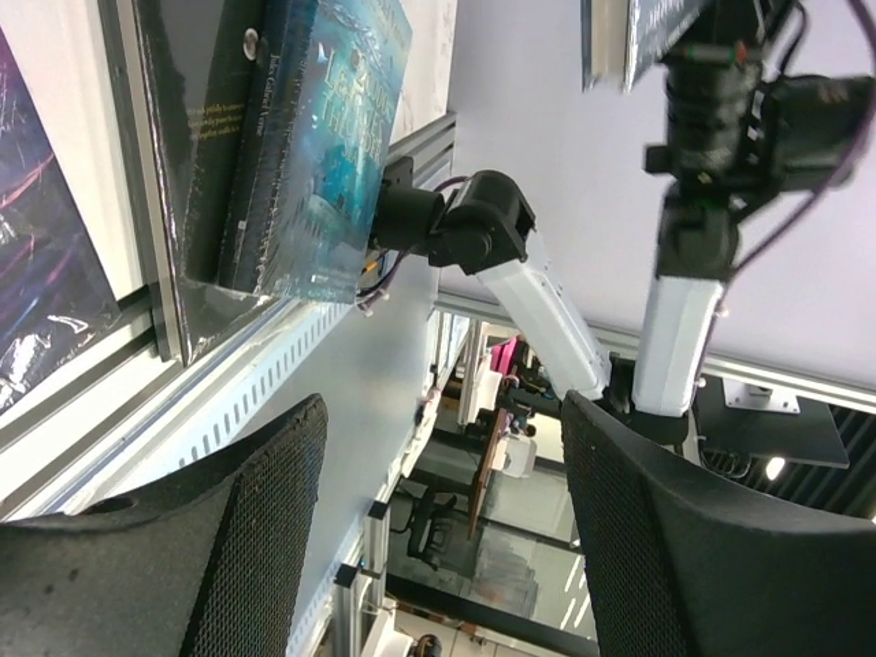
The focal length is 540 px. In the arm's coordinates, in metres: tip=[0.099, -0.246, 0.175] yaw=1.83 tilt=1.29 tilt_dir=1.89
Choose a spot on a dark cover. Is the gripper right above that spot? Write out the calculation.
Dark cover: pixel (59, 307)
Where the gripper would land: (8, 298)
Error right in the image ≈ 0.011 m
Error up in the image ≈ -0.015 m
Image right, in the arm's axes = (cos(yaw), sin(yaw)) = (cos(1.83), sin(1.83)) = (-0.256, 0.967)
Image up, in the arm's axes = (-sin(yaw), cos(yaw)) = (-0.967, -0.256)
Move = error right * image right + error up * image up = 0.011 * (-0.256, 0.967) + (-0.015) * (-0.967, -0.256) = (0.012, 0.014) m
Target = tip + move = (0.099, -0.246) + (0.012, 0.014) = (0.111, -0.232) m
Distance to move = sqrt(0.012^2 + 0.014^2) = 0.018 m
Lined up (within 0.02 m)? 0.018 < 0.02, so yes
